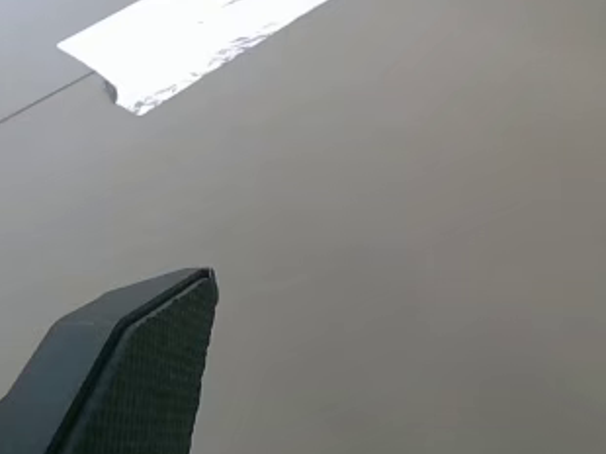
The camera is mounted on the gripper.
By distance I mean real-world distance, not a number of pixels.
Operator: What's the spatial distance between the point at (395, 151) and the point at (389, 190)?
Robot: ~1.7 cm.
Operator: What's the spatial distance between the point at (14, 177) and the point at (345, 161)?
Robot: ~9.1 cm.
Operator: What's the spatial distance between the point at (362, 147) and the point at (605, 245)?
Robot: ~7.2 cm.
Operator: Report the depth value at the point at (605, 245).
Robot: ~18.2 cm.
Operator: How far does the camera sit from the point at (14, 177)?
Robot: ~22.3 cm.
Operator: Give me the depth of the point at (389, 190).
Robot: ~20.4 cm.
